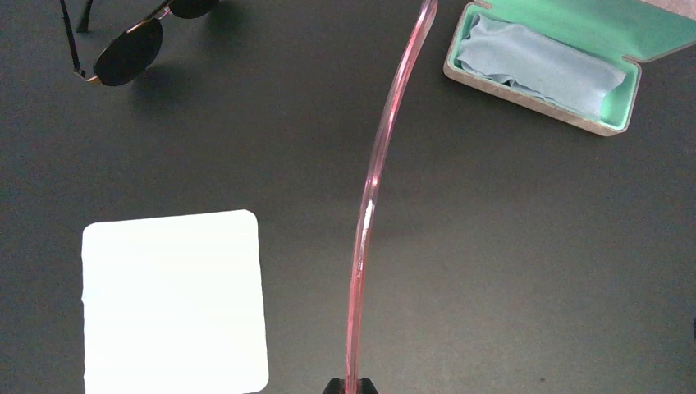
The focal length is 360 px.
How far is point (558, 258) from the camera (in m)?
0.294
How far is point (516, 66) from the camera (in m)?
0.293
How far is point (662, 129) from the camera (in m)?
0.313
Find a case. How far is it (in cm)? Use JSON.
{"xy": [627, 32], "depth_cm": 27.4}
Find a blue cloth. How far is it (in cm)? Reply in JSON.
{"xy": [508, 55], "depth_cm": 29.4}
